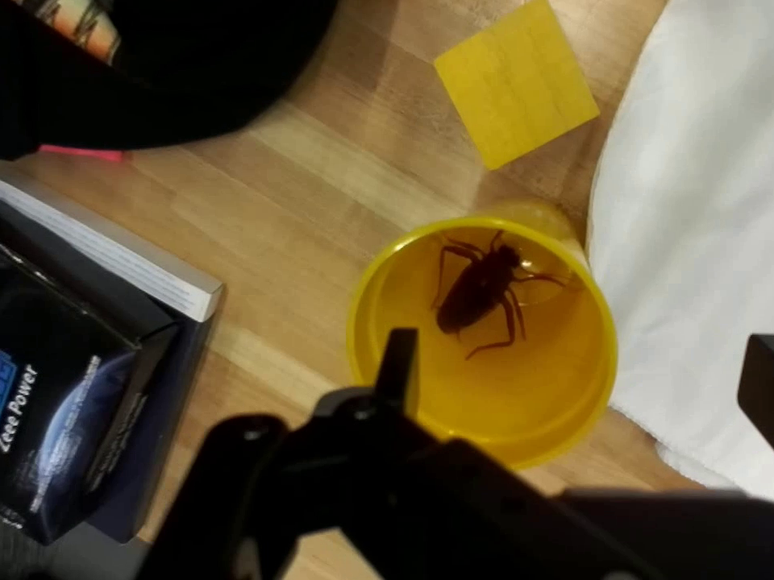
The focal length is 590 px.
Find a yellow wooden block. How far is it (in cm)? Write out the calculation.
Pixel: (512, 77)
Edges: (459, 113), (573, 53)
Span in the image = √((573 - 459)² + (113 - 53)²) = 129 px
Real span ≈ 5.0 cm
Distance = focal length · real span / span in the image = 590 · 5.0 / 129 = 22.9 cm
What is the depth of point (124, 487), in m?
0.387
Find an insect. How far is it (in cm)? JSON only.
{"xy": [480, 292], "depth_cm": 27.2}
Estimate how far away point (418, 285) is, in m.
0.242
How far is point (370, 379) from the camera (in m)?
0.206
